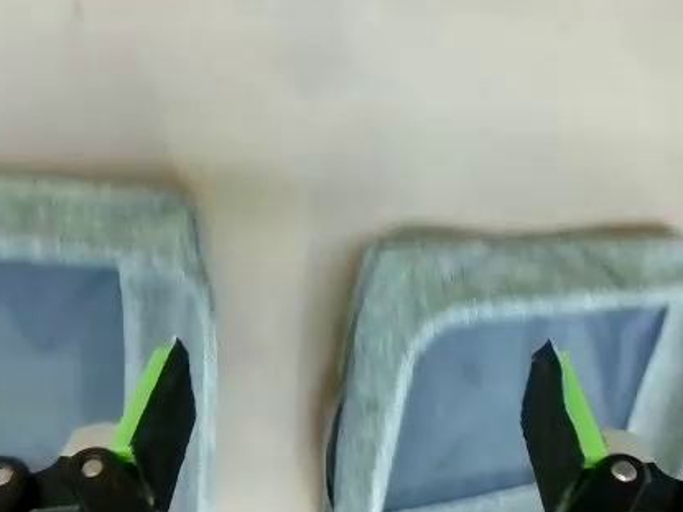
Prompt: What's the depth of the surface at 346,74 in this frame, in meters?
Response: The depth is 0.287 m.

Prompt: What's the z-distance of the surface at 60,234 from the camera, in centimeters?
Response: Its depth is about 20.4 cm.

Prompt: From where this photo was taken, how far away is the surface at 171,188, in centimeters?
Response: It's roughly 28.2 cm from the lens.

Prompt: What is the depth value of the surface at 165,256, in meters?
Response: The camera is 0.209 m from the surface at 165,256.

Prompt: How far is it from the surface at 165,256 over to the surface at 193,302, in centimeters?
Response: roughly 2.0 cm

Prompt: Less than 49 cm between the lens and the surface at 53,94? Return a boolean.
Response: True

